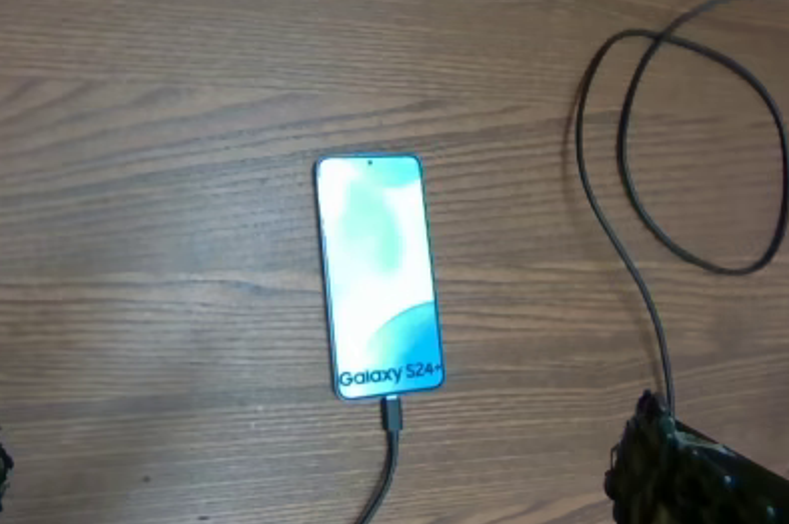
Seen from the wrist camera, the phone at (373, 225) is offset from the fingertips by four centimetres to the right.
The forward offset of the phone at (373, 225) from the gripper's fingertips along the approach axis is thirty-one centimetres.
